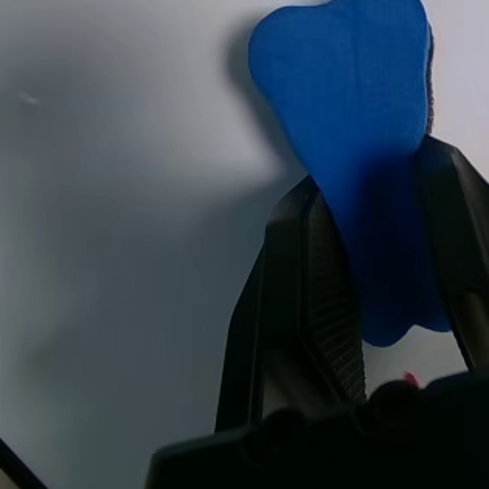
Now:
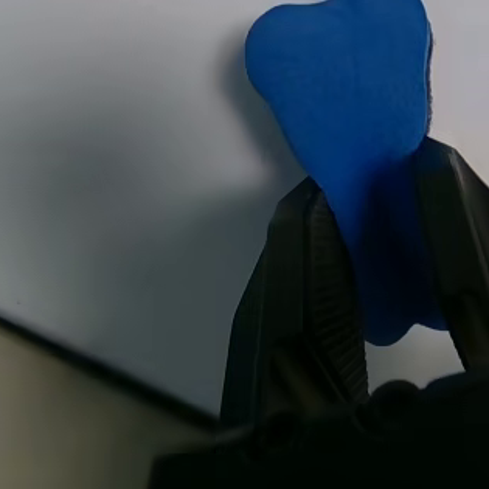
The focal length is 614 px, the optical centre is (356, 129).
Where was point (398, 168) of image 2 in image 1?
moved
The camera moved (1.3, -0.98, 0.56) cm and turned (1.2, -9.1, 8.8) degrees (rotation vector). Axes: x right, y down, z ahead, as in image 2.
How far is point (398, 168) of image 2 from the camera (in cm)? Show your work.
Same point in image 1: it moved, so can't triangulate
Depth by eye ≈ 12.4 cm
